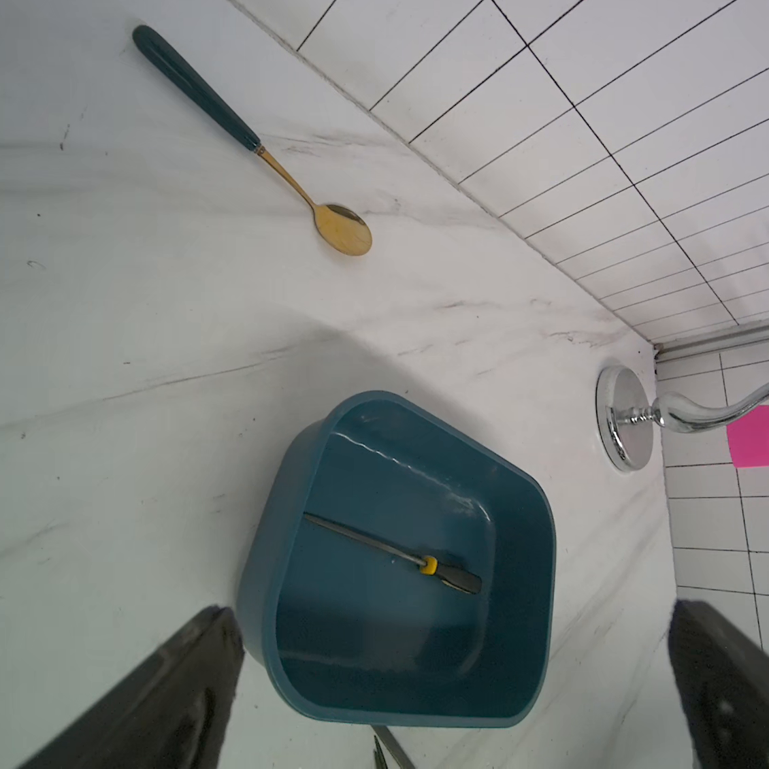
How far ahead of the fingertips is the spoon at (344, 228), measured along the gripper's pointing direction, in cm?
31.5

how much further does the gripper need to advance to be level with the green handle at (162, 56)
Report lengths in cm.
27.8

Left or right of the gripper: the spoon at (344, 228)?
left

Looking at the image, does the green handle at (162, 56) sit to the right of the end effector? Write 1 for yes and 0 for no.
0

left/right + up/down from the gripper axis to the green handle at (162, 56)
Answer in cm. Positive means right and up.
(-17.6, 11.9)

